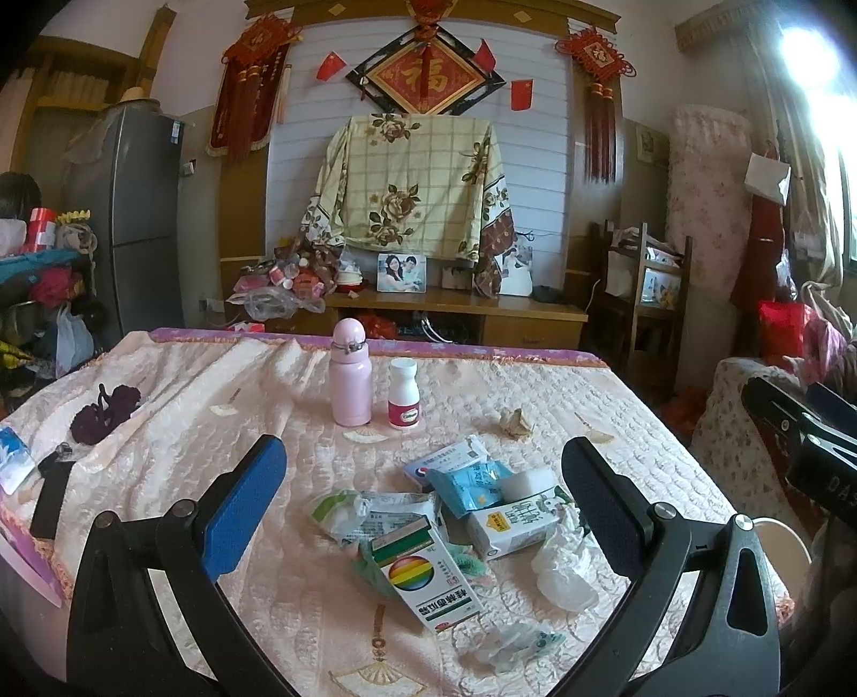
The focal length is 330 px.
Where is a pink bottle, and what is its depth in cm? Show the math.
Pixel: (351, 375)
Opposite edges: (328, 372), (372, 372)
Size in pixels = 372 - 328 = 44 px
Actual size: about 6.7 cm
Depth = focal length * actual size / size in pixels = 330 * 6.7 / 44 = 50.2 cm
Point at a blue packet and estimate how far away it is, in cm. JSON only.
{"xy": [468, 485], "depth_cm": 34.8}
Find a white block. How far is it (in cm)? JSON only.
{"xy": [528, 482], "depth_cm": 32.5}
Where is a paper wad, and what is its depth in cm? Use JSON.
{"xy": [517, 423], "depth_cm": 49.3}
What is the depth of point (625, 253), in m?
1.391
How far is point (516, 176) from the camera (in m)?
1.610
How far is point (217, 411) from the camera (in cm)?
50.7
